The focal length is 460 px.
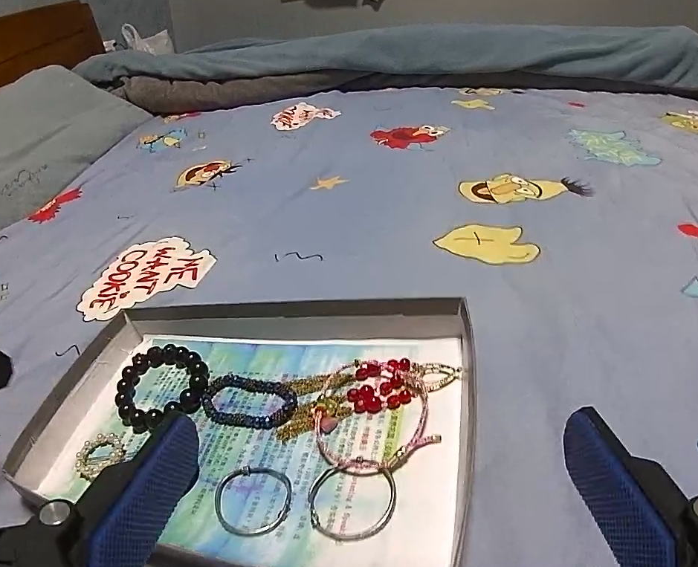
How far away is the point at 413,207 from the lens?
505 mm

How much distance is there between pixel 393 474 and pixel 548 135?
621mm

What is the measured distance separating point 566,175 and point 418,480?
0.453 meters

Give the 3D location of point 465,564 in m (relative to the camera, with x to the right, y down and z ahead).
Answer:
(0.052, 0.130, 0.178)

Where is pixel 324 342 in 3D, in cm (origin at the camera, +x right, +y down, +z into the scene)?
(-1.8, 4.3, 33.4)

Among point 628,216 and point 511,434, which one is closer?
point 511,434

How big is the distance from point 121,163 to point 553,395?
2.893 ft

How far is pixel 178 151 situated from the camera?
0.854 m

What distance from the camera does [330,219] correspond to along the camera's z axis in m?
0.513

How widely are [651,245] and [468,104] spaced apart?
60.6cm

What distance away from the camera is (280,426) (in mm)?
277

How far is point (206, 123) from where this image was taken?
99.1 centimetres

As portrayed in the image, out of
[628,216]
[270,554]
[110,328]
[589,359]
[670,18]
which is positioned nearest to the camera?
[270,554]

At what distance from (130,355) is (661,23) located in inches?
98.97

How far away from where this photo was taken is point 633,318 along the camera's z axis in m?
0.293

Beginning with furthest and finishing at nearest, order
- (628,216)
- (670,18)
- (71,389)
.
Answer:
(670,18), (628,216), (71,389)

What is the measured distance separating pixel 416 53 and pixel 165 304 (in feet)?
3.004

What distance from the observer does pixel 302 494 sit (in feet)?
0.759

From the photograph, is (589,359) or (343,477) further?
(589,359)

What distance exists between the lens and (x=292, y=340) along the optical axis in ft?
1.125

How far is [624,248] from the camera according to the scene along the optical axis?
0.371 metres

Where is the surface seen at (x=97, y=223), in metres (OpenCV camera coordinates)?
(-0.388, -0.093, 0.624)
